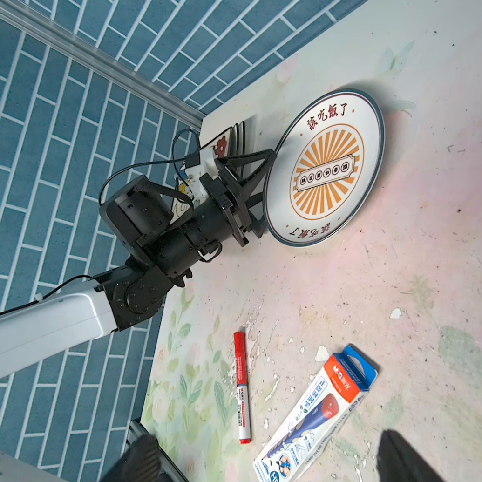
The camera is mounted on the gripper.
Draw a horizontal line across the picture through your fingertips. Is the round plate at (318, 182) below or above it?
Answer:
above
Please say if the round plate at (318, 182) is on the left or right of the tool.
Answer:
right
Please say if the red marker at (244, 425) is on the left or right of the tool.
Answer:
left
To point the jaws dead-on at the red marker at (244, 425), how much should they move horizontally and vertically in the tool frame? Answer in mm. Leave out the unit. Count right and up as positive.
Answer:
(-22, -289)
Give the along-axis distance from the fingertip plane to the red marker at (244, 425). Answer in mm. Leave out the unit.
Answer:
236
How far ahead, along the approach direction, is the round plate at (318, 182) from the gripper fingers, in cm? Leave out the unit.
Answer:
37.6
